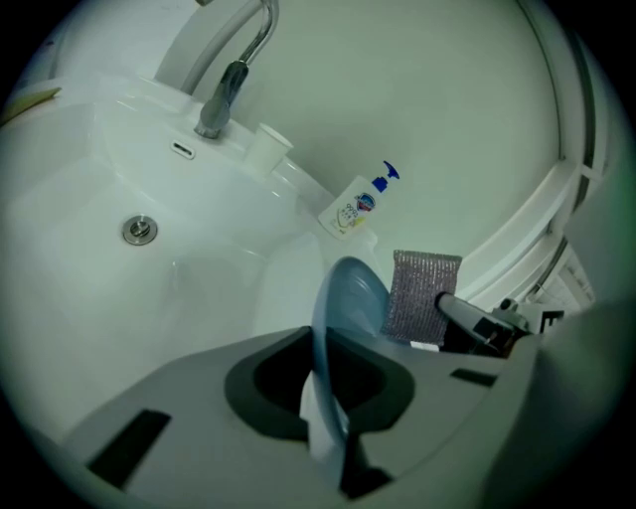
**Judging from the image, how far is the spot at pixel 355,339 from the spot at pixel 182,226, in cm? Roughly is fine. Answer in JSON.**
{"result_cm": 32}

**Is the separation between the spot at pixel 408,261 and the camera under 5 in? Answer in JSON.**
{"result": false}

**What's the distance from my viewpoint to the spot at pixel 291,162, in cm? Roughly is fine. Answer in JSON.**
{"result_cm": 31}

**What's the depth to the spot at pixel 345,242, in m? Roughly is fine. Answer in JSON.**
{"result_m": 0.38}

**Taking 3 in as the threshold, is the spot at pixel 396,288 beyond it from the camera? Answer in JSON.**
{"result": true}

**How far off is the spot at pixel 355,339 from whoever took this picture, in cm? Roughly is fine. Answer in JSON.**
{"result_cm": 9}

